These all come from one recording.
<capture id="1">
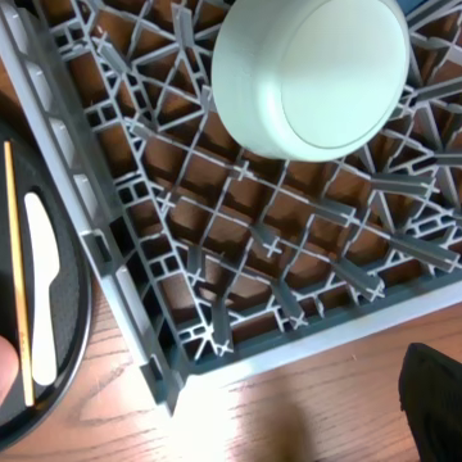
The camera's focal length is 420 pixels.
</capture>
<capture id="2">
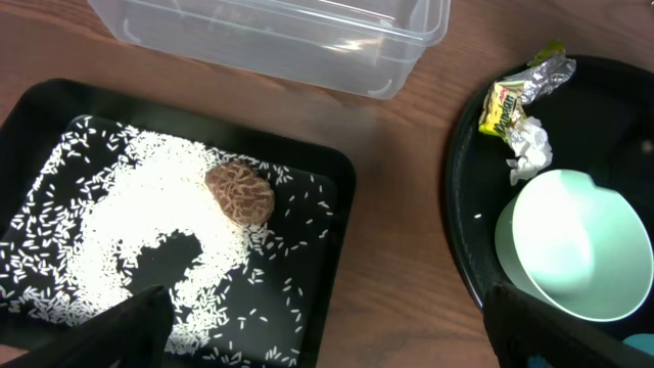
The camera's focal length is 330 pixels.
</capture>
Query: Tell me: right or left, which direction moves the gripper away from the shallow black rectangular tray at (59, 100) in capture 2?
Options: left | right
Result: right
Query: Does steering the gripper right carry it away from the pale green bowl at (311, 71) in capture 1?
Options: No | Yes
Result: No
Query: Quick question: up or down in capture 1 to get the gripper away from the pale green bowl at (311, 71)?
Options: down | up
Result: down
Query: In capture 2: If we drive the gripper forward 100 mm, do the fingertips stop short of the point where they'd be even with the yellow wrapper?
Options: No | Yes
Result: Yes
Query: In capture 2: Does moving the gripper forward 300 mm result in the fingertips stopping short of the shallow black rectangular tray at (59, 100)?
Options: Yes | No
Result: No
